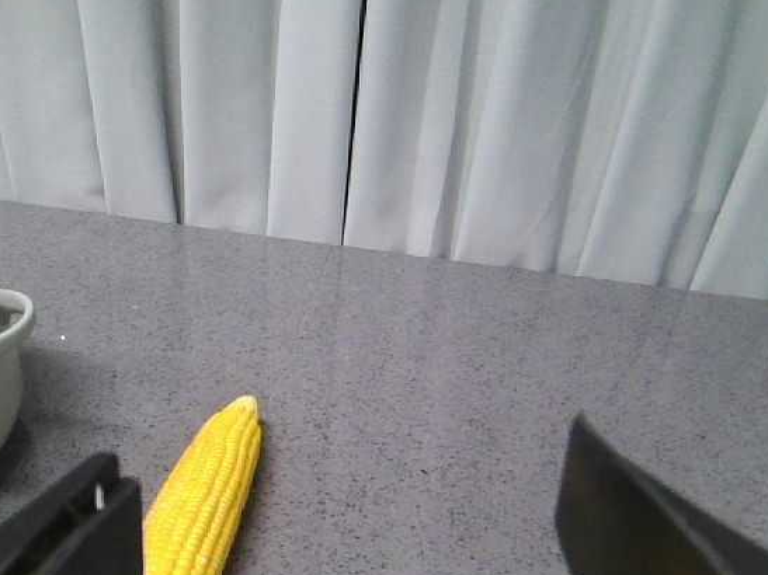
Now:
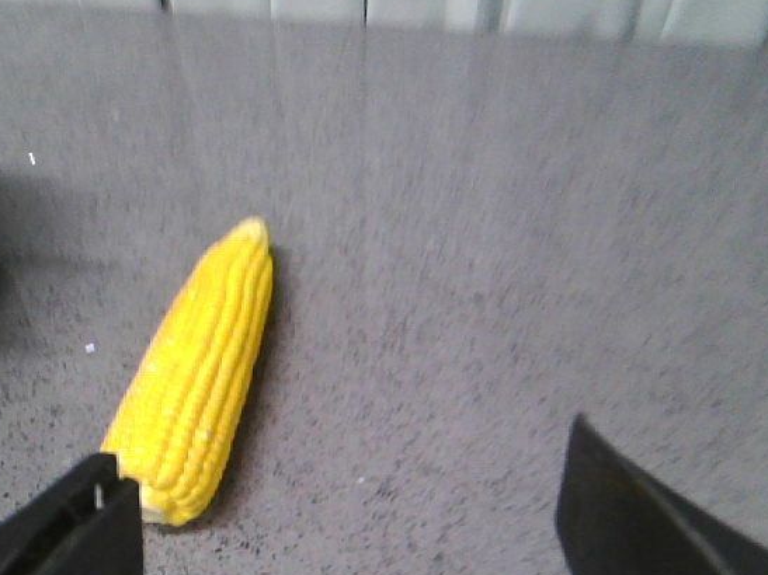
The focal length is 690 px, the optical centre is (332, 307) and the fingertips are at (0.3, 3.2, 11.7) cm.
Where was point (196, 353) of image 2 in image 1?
[200, 494]
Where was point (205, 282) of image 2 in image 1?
[209, 441]
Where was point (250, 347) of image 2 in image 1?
[241, 495]
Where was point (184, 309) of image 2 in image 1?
[191, 460]
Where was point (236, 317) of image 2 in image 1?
[232, 470]
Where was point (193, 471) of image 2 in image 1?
out of view
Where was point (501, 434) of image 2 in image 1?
out of view
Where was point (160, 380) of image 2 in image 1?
[171, 514]
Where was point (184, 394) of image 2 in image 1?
[190, 526]
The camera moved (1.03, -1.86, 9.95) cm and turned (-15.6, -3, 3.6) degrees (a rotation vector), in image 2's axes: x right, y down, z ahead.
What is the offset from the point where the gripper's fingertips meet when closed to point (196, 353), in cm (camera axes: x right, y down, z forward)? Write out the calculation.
Same point in image 1: (200, 494)
Lens distortion: small
With the camera's turn undone = (200, 494) rotated by (15.6, 3, -3.6) degrees = (247, 307)
Disparity in x = 247 − 196 = 51 px
Pixels from centre = 247 − 332 = -85 px
Depth = (focal length × move right − pixels from centre × move ahead) ÷ disparity = (690 × 1.03 − (-85) × 9.95) ÷ 51 = (710.7 − (-845.75)) ÷ 51 = 1556.45 ÷ 51 = 30.5 cm
Right of the camera = (x − centre x) × depth ÷ focal length = (196 − 332) × 30.5 ÷ 690 = -6.0 cm
Down from the camera = (y − centre y) × depth ÷ focal length = (353 − 307) × 30.5 ÷ 690 = 2.0 cm
From the fingertips = (right, down, depth) − fingertips = (-6.0, 2.0, 30.5) − (0.3, 3.2, 11.7) = (-6.3, -1.2, 18.8) cm
If I closed now, would that point be between the fingertips? no
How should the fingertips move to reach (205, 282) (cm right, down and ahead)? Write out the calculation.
Same point in image 1: (209, 441)
Lens distortion: small
With the camera's turn undone = (209, 441) rotated by (15.6, 3, -3.6) degrees = (250, 257)
Disparity in x = 250 − 205 = 45 px
Pixels from centre = 250 − 332 = -82 px
Depth = (focal length × move right − pixels from centre × move ahead) ÷ disparity = (690 × 1.03 − (-82) × 9.95) ÷ 45 = (710.7 − (-815.9)) ÷ 45 = 1526.6 ÷ 45 = 33.9 cm
Right of the camera = (x − centre x) × depth ÷ focal length = (205 − 332) × 33.9 ÷ 690 = -6.2 cm
Down from the camera = (y − centre y) × depth ÷ focal length = (282 − 307) × 33.9 ÷ 690 = -1.2 cm
From the fingertips = (right, down, depth) − fingertips = (-6.2, -1.2, 33.9) − (0.3, 3.2, 11.7) = (-6.5, -4.4, 22.2) cm
If I closed now, would that point be between the fingertips? no
